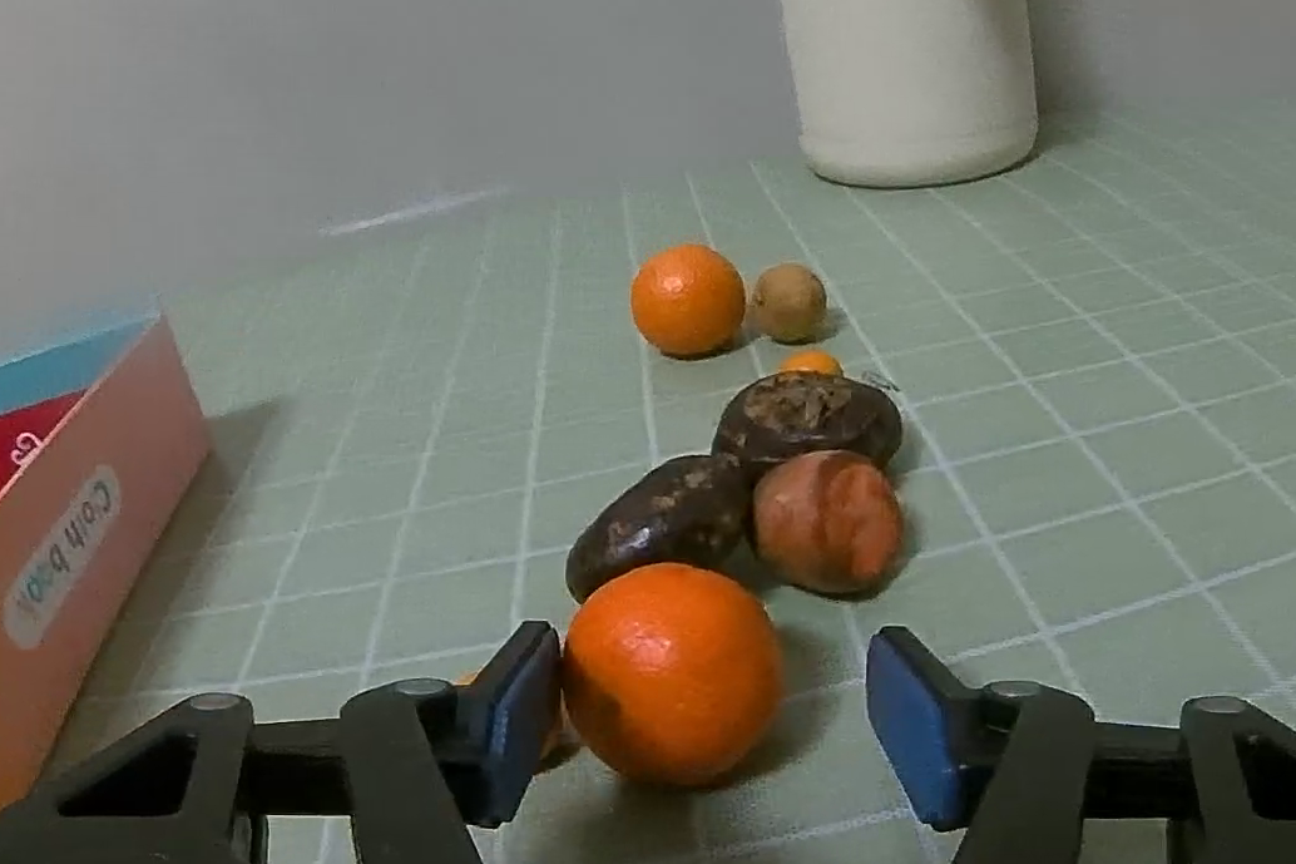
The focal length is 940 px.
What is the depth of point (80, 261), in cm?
56.0
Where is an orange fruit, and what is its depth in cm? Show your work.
Location: (672, 655)
Opposite edges: (661, 783), (683, 564)
Span in the image = √((683 - 661)² + (783 - 564)²) = 220 px
Actual span ≈ 3.8 cm
Distance = focal length · actual span / span in the image = 940 · 3.8 / 220 = 16.2 cm
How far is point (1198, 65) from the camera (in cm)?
56.2
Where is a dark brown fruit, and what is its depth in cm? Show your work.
Location: (687, 514)
Opposite edges: (575, 542), (749, 499)
Span in the image = √((749 - 575)² + (542 - 499)²) = 179 px
Actual span ≈ 3.8 cm
Distance = focal length · actual span / span in the image = 940 · 3.8 / 179 = 20.0 cm
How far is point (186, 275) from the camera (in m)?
0.574
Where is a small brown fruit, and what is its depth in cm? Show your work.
Location: (791, 305)
Opposite edges: (752, 309), (826, 298)
Span in the image = √((826 - 752)² + (309 - 298)²) = 75 px
Actual span ≈ 2.6 cm
Distance = focal length · actual span / span in the image = 940 · 2.6 / 75 = 32.6 cm
